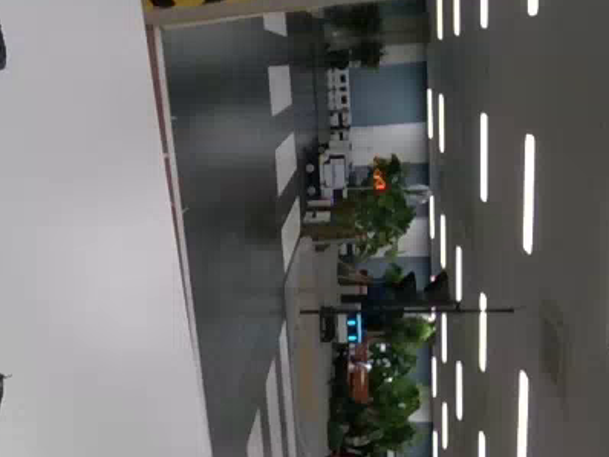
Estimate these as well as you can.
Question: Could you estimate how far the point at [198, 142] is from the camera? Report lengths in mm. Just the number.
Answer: 3769

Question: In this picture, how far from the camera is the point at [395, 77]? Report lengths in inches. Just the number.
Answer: 390.9

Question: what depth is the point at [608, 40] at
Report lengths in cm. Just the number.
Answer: 432.6

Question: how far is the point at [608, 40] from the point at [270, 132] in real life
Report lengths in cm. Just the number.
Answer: 324.5

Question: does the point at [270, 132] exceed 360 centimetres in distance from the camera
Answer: yes

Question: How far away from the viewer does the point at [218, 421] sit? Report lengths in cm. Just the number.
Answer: 401.4

